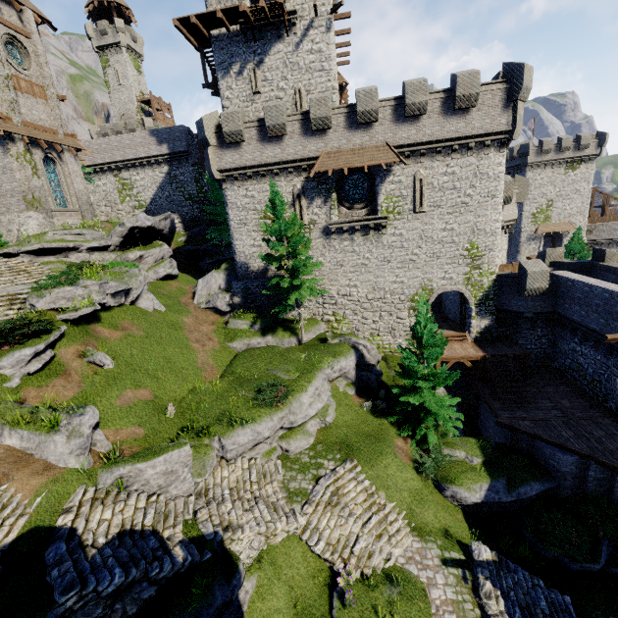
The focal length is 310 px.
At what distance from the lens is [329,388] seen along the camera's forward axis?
18.2 m

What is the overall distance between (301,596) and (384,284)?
18.6 meters

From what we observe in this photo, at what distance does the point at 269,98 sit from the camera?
2598cm

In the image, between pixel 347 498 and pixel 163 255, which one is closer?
pixel 347 498

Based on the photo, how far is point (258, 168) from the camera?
73.1 ft

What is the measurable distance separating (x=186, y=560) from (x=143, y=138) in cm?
3966

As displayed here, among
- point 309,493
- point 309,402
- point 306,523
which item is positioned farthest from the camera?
point 309,402

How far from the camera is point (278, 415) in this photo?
15836 mm

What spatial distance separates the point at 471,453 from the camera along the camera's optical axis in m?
16.5

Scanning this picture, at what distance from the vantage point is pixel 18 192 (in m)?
21.7

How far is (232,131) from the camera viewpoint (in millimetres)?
21213

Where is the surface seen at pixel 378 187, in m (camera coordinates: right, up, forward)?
(4.80, 8.44, 21.86)

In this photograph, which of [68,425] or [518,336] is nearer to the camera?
[68,425]

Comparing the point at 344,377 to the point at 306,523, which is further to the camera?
the point at 344,377

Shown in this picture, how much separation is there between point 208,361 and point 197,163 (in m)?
26.0

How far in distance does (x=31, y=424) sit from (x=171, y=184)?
32328 millimetres

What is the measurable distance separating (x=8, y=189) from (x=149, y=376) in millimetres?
17967

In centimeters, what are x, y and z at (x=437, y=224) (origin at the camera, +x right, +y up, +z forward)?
(906, 602, 2226)

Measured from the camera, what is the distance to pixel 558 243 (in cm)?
5156

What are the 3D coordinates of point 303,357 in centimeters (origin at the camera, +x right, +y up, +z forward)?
(-36, -307, 1988)

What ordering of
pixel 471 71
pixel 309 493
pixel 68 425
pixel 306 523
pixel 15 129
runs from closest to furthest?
1. pixel 68 425
2. pixel 306 523
3. pixel 309 493
4. pixel 471 71
5. pixel 15 129

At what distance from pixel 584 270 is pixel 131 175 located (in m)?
45.5

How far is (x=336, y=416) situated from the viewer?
58.8 ft
